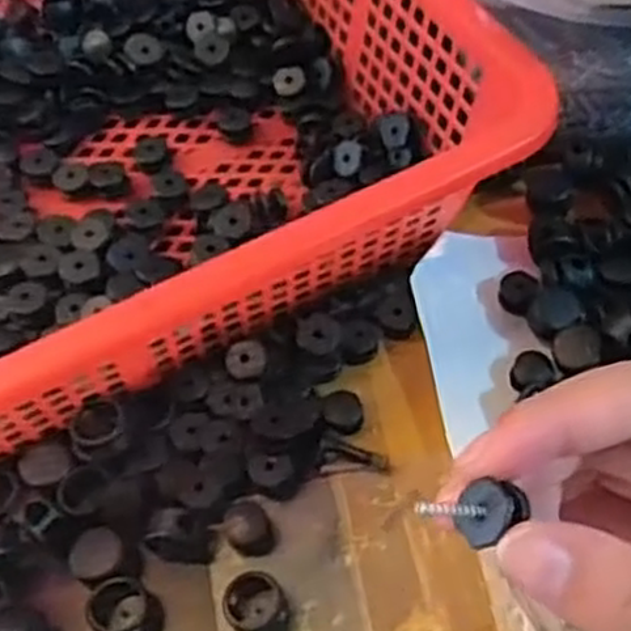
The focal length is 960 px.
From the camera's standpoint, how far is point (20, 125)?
37.9 centimetres

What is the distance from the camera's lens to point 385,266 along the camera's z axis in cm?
33.2

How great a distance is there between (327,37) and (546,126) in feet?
0.439

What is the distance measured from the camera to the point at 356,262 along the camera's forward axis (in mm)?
317

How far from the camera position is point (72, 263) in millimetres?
333

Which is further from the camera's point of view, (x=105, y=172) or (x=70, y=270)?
(x=105, y=172)

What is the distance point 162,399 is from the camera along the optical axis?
313 mm

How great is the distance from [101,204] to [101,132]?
4.2 centimetres

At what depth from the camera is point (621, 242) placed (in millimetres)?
325

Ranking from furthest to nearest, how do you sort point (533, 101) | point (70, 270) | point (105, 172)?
point (105, 172), point (70, 270), point (533, 101)

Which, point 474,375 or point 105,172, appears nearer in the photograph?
point 474,375

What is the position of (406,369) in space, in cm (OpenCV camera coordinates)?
(3.1, 1.8, 31.8)

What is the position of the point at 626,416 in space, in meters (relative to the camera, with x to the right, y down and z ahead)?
(0.065, 0.021, 0.196)

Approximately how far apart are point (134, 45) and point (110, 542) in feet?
0.668

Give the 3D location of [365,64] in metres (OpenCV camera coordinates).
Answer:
(0.020, -0.097, 0.370)

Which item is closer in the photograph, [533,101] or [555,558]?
[555,558]

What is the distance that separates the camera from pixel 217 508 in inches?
11.53

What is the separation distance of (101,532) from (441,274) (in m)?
0.137

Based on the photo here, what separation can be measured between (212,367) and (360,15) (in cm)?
14.8

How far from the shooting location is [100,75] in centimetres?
39.1

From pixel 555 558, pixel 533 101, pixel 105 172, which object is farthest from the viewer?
pixel 105 172

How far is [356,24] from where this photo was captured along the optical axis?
14.43 inches

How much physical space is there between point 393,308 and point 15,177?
0.154m
